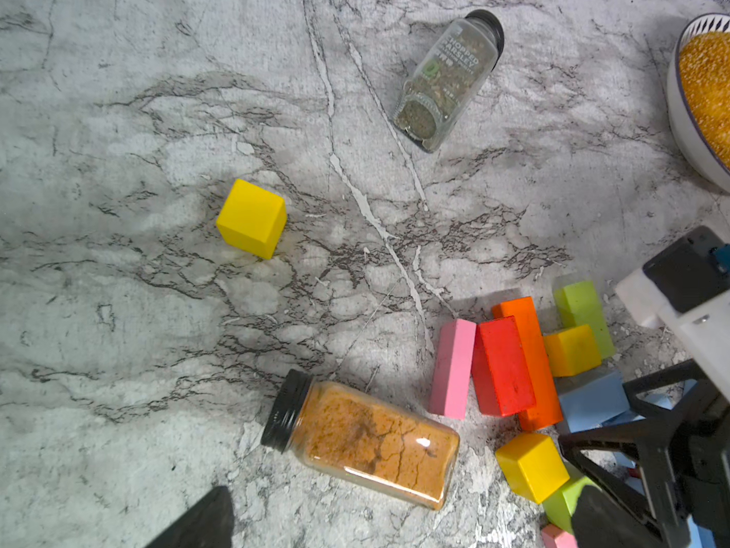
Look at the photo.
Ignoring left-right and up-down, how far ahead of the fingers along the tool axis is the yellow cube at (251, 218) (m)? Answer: 0.138 m
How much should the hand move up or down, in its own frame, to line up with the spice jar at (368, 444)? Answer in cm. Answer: 5.6 cm down
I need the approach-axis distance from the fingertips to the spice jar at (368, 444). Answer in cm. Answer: 7.0 cm
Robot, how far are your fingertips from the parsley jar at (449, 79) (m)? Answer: 0.252 m
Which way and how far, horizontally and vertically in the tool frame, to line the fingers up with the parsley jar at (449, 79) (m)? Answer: 0.037 m right, then 0.111 m up
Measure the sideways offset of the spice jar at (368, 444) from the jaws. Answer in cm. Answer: 1.5 cm left
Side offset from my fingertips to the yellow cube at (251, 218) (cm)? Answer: 8.4 cm left
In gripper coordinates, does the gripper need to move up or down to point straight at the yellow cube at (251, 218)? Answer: up
